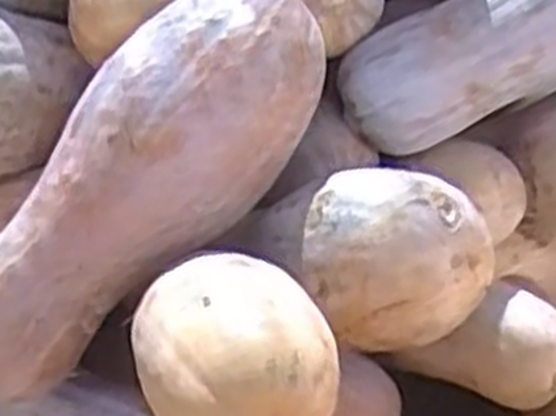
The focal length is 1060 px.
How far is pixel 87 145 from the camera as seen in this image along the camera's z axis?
0.900m

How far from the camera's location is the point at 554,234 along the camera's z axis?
1.223 meters

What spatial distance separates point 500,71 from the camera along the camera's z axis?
43.50 inches

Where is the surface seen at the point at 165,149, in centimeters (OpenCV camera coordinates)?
(-9.5, -4.9, 89.2)

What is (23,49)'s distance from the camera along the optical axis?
3.335ft

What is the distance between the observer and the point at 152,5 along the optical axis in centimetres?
103.0

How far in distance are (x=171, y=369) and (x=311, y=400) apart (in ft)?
0.340

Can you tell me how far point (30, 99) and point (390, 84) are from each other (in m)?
0.368

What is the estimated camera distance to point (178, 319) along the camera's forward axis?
784 mm

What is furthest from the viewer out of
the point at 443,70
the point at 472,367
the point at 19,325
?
the point at 443,70

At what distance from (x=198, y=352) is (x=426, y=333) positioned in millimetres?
235

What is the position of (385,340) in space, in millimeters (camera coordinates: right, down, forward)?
(94, 115, 918)

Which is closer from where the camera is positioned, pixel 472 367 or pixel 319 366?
pixel 319 366

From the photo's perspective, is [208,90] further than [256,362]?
Yes

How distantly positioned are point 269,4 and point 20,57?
0.246m

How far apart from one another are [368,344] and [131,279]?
0.706ft

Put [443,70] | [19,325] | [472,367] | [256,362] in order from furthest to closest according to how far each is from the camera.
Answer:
[443,70]
[472,367]
[19,325]
[256,362]

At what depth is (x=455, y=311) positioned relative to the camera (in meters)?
0.898

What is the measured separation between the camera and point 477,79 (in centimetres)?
111.1

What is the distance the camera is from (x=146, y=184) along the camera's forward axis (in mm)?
891

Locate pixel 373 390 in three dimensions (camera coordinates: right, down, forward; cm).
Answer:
(9.1, 17.3, 99.9)

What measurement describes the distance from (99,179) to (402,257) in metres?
0.261

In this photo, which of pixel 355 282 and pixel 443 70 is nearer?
pixel 355 282
